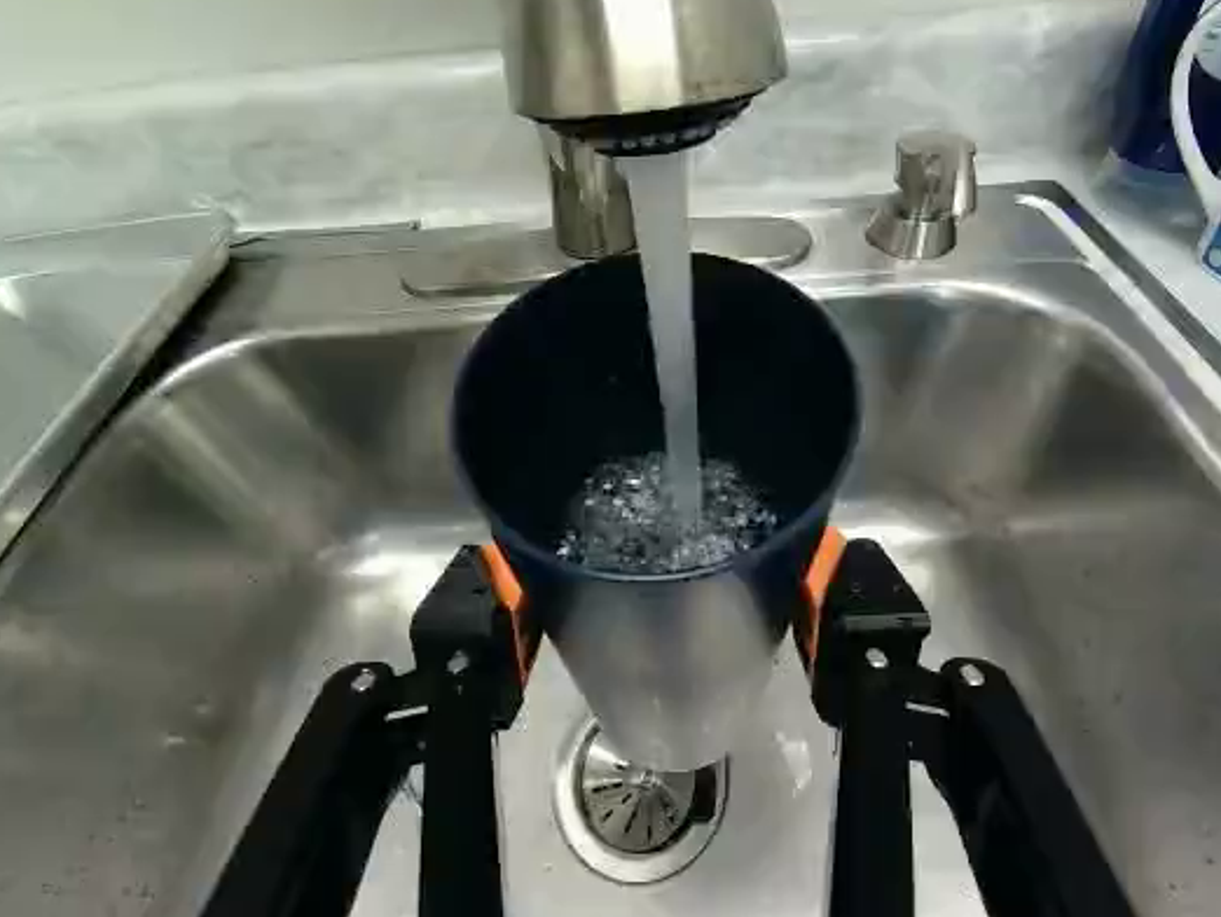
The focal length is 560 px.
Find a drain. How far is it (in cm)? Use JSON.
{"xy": [637, 822], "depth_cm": 34.9}
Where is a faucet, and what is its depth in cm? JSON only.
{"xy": [644, 31], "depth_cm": 9.2}
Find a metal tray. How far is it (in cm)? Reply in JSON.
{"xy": [19, 335], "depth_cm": 35.3}
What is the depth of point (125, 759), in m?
0.282
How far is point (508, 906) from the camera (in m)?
0.320
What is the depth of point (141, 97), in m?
0.360
